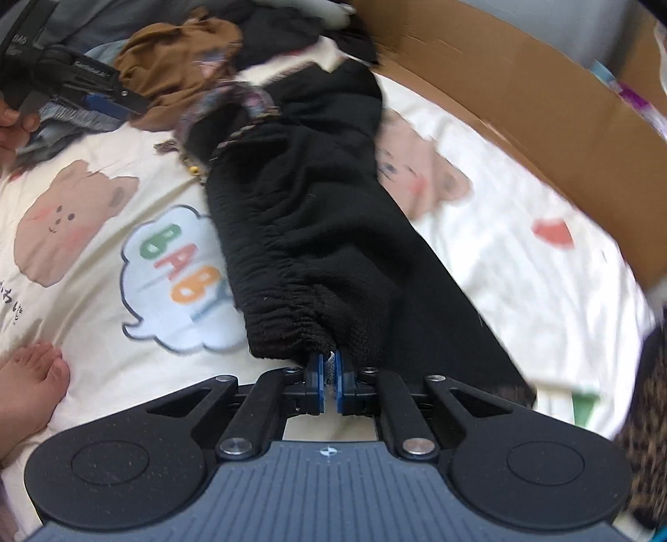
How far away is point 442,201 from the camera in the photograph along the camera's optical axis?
1.093 feet

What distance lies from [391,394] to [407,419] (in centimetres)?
1.5

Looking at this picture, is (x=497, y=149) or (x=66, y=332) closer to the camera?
(x=66, y=332)

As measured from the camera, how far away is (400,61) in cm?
59.5

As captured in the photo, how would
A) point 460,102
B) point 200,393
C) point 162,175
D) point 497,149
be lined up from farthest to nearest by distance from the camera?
point 460,102, point 497,149, point 162,175, point 200,393

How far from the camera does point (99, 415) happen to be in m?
0.20

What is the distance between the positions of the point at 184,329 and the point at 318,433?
0.14 meters

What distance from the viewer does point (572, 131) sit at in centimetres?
33.9

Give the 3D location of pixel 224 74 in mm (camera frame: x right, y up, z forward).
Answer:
(-177, 350, 415)

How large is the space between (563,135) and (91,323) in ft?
2.27

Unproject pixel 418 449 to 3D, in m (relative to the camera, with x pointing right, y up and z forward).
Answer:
(0.018, -0.034, 0.054)

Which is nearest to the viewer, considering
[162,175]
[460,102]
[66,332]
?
[66,332]

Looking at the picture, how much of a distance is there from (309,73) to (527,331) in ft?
1.57

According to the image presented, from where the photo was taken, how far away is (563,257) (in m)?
0.32

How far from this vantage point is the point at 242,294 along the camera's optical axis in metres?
0.15

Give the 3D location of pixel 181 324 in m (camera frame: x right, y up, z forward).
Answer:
(-0.126, -0.037, 0.243)

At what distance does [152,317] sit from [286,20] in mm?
562

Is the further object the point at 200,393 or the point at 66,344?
the point at 66,344

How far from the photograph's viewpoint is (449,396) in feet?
0.25

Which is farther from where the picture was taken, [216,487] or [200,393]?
[200,393]

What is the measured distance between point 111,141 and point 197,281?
1.101 ft

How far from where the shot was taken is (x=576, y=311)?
0.28 metres

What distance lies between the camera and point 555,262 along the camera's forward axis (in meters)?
0.31
